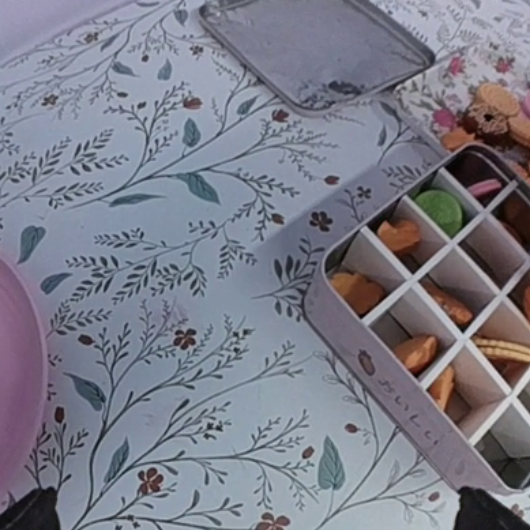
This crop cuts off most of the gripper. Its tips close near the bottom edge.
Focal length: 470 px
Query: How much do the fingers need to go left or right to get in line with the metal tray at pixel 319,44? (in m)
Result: 0.060 metres right
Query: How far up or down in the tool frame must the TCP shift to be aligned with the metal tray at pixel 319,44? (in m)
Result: 0.125 metres up
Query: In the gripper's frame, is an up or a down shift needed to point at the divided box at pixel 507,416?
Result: down
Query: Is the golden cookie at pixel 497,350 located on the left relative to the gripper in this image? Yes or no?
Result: no
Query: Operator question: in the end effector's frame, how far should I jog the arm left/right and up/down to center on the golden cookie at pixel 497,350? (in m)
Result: 0.139 metres right; 0.051 metres down
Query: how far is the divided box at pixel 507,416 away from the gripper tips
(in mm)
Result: about 212 millimetres
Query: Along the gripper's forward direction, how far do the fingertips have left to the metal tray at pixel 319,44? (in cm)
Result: about 40.9 centimetres
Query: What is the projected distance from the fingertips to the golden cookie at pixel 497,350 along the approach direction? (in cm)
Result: about 14.1 centimetres
